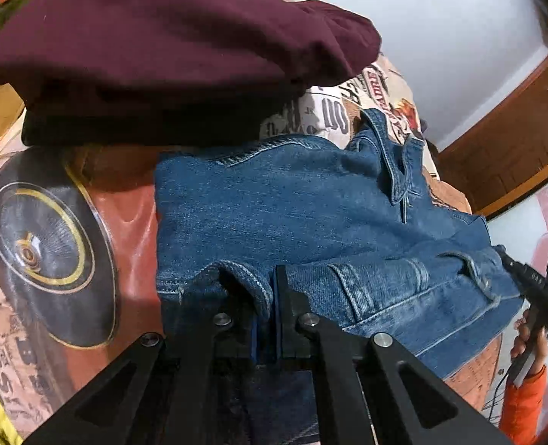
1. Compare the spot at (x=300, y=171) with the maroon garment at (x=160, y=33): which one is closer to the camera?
maroon garment at (x=160, y=33)
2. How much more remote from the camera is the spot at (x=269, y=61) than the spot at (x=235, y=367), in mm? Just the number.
42
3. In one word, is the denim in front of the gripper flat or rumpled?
Rumpled
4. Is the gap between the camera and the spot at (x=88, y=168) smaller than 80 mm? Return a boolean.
false
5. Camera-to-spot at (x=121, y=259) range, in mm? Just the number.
141
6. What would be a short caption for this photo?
Gripper handling denim on patterned fabric
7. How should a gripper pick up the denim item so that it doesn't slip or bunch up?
Pinch it firmly by a thick edge, such as the waistband, and lift slowly.
